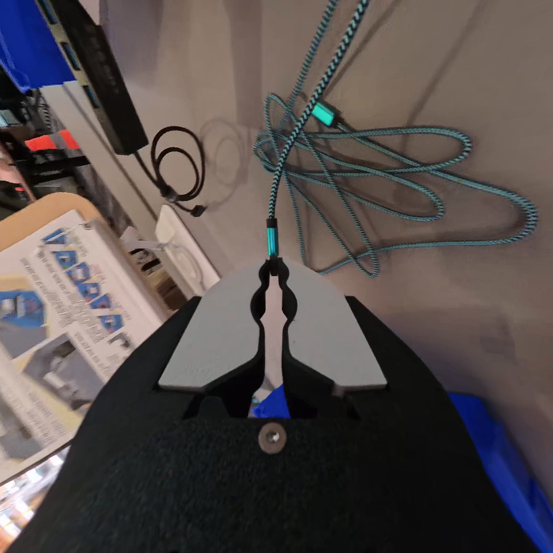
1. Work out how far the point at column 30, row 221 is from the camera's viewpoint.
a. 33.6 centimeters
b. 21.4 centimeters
a. 33.6 centimeters
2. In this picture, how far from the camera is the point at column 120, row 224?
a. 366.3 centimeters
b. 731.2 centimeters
a. 366.3 centimeters
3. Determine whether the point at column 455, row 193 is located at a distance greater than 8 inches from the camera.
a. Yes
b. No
b. No
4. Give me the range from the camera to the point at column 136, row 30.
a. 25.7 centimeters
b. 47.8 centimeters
a. 25.7 centimeters
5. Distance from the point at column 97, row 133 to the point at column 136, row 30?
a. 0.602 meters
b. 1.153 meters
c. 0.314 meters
c. 0.314 meters
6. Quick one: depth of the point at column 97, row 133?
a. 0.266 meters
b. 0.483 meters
b. 0.483 meters
